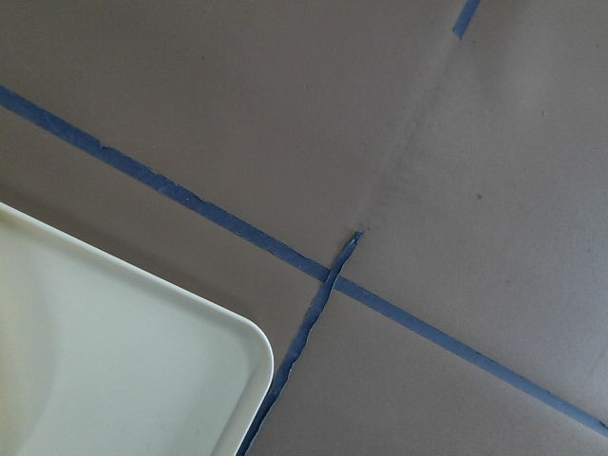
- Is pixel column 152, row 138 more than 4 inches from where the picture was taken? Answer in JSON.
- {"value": true}
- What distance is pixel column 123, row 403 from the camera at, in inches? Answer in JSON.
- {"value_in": 10.3}
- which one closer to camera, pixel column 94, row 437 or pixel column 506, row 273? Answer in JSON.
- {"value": "pixel column 94, row 437"}
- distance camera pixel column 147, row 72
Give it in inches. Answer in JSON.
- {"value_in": 10.5}
